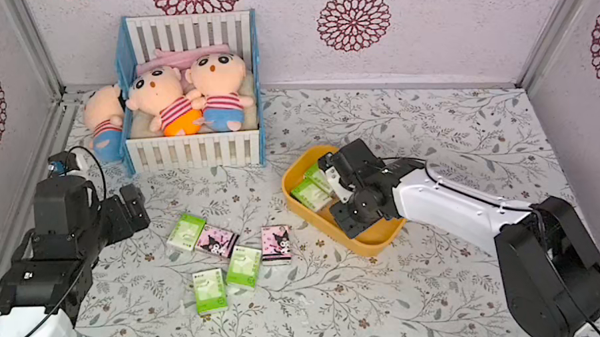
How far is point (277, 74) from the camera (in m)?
1.267
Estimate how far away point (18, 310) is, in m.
0.505
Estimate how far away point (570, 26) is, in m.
1.111
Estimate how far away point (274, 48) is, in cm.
121.4
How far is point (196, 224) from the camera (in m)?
0.963
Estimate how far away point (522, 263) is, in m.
0.491
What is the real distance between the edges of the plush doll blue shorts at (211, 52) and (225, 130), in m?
0.167
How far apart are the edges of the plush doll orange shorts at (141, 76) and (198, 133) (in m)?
0.170
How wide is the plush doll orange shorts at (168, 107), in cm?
11.0
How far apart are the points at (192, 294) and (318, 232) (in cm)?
27.2
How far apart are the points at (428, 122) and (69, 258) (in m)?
0.874
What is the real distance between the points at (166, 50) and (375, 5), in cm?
49.1
